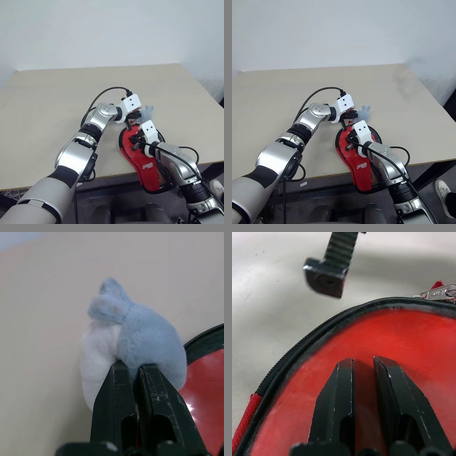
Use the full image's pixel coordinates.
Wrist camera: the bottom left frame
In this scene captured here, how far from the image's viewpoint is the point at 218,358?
5.98 inches

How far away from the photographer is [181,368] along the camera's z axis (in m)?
0.108

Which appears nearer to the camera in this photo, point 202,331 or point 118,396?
point 118,396

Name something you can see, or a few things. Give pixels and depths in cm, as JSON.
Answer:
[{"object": "pale plush wad", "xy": [135, 339], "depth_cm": 9.0}]

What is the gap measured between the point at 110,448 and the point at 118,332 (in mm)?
56

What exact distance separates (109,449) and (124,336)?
0.053 meters

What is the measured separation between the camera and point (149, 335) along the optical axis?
0.303ft

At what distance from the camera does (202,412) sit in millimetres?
134

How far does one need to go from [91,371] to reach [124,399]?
0.045 meters

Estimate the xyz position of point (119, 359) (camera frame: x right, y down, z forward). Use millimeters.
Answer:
(4, 8, 93)

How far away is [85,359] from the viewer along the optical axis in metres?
0.109

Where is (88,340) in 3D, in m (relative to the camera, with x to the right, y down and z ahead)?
(-0.013, -0.002, 0.105)

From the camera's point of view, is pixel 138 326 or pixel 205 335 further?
pixel 205 335

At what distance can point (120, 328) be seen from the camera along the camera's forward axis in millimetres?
94

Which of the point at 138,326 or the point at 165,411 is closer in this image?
the point at 165,411

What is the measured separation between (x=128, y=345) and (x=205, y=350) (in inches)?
4.00

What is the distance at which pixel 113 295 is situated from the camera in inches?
3.72

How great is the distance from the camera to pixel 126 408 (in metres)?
0.061
